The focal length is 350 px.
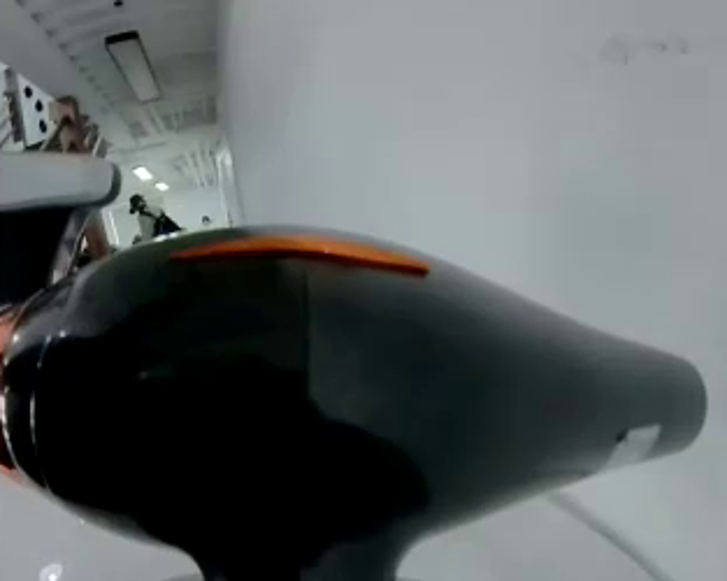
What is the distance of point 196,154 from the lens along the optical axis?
408.5 cm

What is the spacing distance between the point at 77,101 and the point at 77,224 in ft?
11.602

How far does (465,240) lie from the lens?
385 mm

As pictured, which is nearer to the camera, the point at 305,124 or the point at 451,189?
the point at 451,189

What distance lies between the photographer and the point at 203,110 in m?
3.448

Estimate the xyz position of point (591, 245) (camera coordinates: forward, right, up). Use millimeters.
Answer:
(247, 163, 39)

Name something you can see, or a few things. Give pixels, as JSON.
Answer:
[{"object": "black orange-ringed hair dryer", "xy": [326, 386]}]

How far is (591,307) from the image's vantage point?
249 millimetres

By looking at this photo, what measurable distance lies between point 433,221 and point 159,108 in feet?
12.503

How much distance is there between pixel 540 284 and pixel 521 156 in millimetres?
106

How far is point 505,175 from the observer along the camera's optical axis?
0.319m

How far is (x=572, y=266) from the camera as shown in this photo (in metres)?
0.263

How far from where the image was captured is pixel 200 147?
4044 millimetres

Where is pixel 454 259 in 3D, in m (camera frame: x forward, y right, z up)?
(0.407, 0.101, 0.037)

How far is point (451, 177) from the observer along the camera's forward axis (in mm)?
391

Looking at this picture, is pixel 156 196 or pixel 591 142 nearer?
pixel 591 142

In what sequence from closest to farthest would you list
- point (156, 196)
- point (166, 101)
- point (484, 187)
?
point (484, 187)
point (166, 101)
point (156, 196)

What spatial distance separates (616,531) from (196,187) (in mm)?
5042
